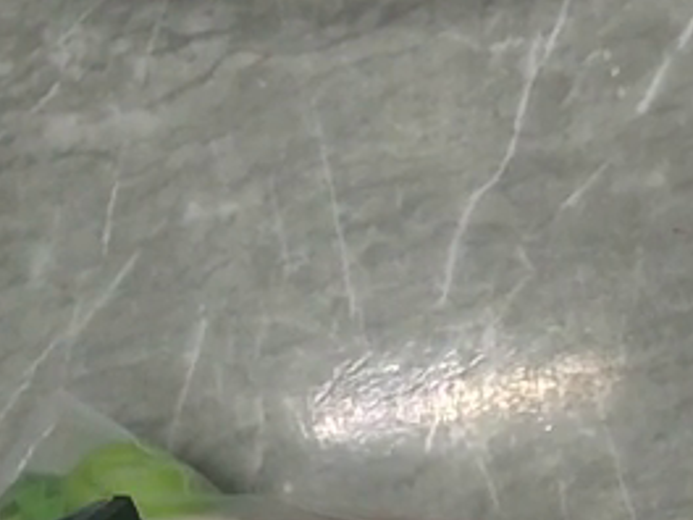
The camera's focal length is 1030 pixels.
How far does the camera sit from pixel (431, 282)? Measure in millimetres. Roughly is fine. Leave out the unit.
395
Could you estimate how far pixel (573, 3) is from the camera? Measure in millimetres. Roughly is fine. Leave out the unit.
405
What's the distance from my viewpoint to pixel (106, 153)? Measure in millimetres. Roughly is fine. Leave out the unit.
440
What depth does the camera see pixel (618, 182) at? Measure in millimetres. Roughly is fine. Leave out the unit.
385
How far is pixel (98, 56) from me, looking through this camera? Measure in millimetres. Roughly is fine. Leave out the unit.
451
